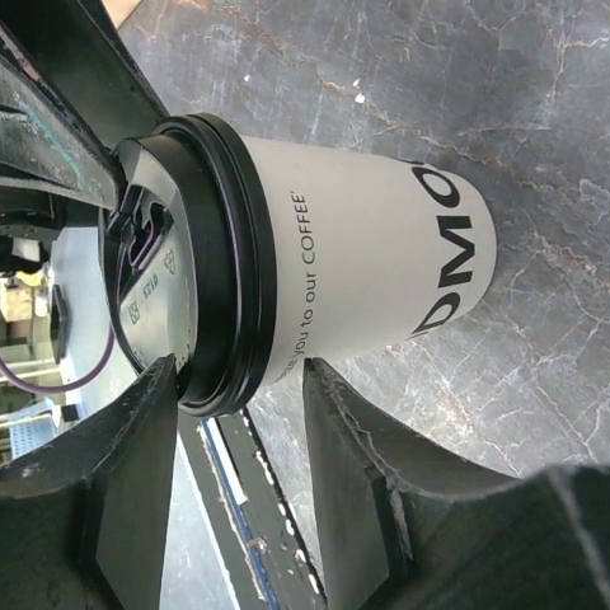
### will need to grip the cup, how wide is it
Give it in millimeters.
approximately 64 mm

### I want to know how far the cup is from the camera. Give it in millimeters.
approximately 132 mm

